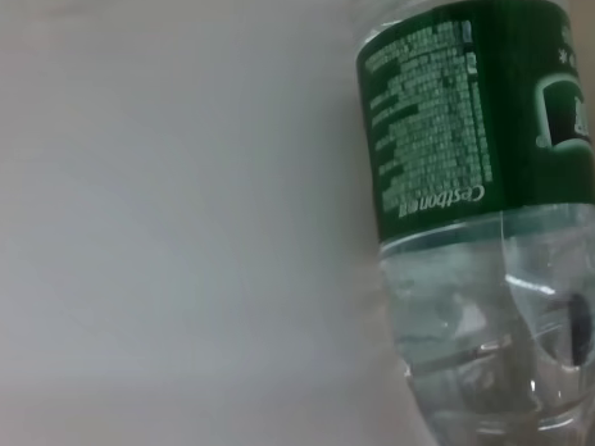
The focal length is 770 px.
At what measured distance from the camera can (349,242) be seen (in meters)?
0.230

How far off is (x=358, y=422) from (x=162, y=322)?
62 mm

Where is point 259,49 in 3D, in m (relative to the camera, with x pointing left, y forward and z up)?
(0.011, 0.236, 0.052)

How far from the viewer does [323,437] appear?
214 mm

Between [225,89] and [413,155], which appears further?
[225,89]

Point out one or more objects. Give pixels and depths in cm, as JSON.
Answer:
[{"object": "bottle", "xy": [491, 235], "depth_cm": 18.2}]

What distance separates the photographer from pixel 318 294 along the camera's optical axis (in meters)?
0.223

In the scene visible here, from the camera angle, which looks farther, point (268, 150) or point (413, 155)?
point (268, 150)

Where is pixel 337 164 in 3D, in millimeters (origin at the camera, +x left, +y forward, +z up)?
(-12, 235, 18)

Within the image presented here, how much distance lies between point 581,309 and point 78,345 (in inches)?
4.89

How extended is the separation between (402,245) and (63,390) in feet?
0.302

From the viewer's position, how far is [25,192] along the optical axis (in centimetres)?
20.4

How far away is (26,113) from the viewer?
8.22 inches

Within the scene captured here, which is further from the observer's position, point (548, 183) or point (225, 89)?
point (225, 89)

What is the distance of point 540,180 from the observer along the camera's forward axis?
184mm

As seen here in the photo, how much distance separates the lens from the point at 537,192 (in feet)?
0.600

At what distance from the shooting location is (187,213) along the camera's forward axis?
0.216 metres
